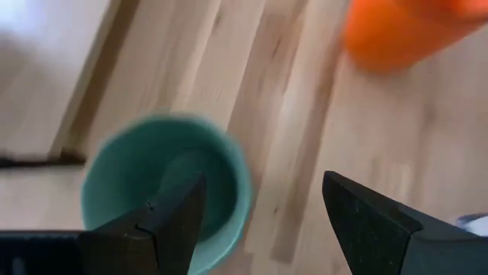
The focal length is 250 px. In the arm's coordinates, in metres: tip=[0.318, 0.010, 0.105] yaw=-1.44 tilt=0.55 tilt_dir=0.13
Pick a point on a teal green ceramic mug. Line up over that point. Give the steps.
Teal green ceramic mug: at (162, 153)
Going straight down, the gripper lands at: (257, 187)
Offset right in the image ≈ -0.073 m
Offset up in the image ≈ 0.023 m
Image right, in the arm's axes = (cos(yaw), sin(yaw)) = (cos(-1.44), sin(-1.44)) = (0.130, -0.991)
Image up, in the arm's axes = (-sin(yaw), cos(yaw)) = (0.991, 0.130)
Move = offset right × image right + offset up × image up = -0.073 × (0.130, -0.991) + 0.023 × (0.991, 0.130) = (0.013, 0.075) m
Target = tip + move = (0.318, 0.010) + (0.013, 0.075) = (0.331, 0.085) m
Distance to move = √(0.013² + 0.075²) = 0.076 m
Lined up already (within 0.02 m)? 0.076 ≥ 0.02, so no
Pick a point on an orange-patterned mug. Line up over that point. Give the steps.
Orange-patterned mug: at (399, 30)
Going straight down, the gripper lands at: (257, 187)
Offset right in the image ≈ 0.095 m
Offset up in the image ≈ 0.104 m
Image right, in the arm's axes = (cos(yaw), sin(yaw)) = (cos(-1.44), sin(-1.44)) = (0.130, -0.991)
Image up, in the arm's axes = (-sin(yaw), cos(yaw)) = (0.991, 0.130)
Move = offset right × image right + offset up × image up = 0.095 × (0.130, -0.991) + 0.104 × (0.991, 0.130) = (0.115, -0.081) m
Target = tip + move = (0.318, 0.010) + (0.115, -0.081) = (0.433, -0.071) m
Distance to move = √(0.115² + (-0.081)²) = 0.141 m
Lined up already (within 0.02 m)? 0.141 ≥ 0.02, so no
